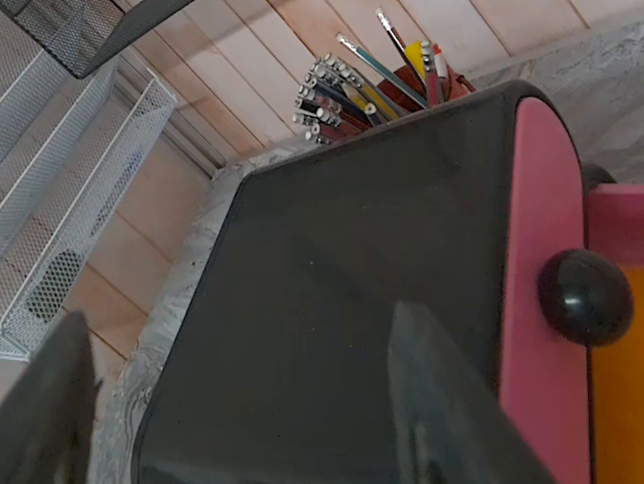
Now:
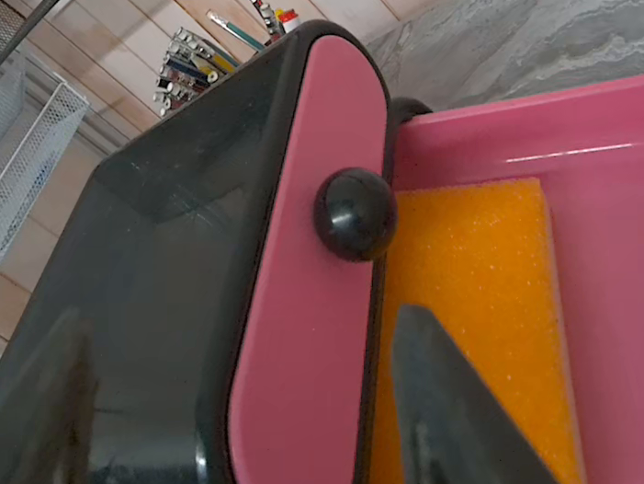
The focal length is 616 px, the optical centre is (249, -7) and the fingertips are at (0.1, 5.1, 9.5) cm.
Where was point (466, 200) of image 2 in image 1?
out of view
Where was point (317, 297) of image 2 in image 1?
[552, 380]
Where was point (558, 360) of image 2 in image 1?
out of view
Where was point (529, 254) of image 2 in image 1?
out of view
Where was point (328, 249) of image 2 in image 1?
[556, 330]
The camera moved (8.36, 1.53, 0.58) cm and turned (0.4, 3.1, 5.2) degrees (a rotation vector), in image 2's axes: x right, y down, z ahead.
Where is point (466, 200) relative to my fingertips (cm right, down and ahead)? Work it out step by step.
Same point in image 1: out of view, so can't triangulate
Estimated depth ≈ 28.0 cm
Right of the camera ≈ 9.9 cm
Down from the camera ≈ 8.8 cm
From the fingertips = (right, down, depth) - fingertips = (9.9, 8.8, 28.0) - (0.1, 5.1, 9.5) = (9.8, 3.7, 18.5) cm
Between the fingers? no
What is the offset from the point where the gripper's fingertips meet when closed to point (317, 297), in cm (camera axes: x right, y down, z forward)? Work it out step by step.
Same point in image 1: (552, 380)
Lens distortion: small
Corrected for the turn = (552, 380) rotated by (-0.4, -3.1, -5.2) degrees = (546, 349)
Parallax in x = 546 - 317 = 229 px
Pixels from centre = 546 - 249 = 297 px
Depth = (focal length · move right - pixels from centre · move ahead) / parallax = (616 · 8.36 - 297 · 0.58) / 229 = (5149.76 - 172.26) / 229 = 4977.5 / 229 = 21.7 cm
Right of the camera ≈ 2.4 cm
Down from the camera ≈ 10.0 cm
From the fingertips = (right, down, depth) - fingertips = (2.4, 10.0, 21.7) - (0.1, 5.1, 9.5) = (2.3, 4.9, 12.2) cm
Between the fingers? no
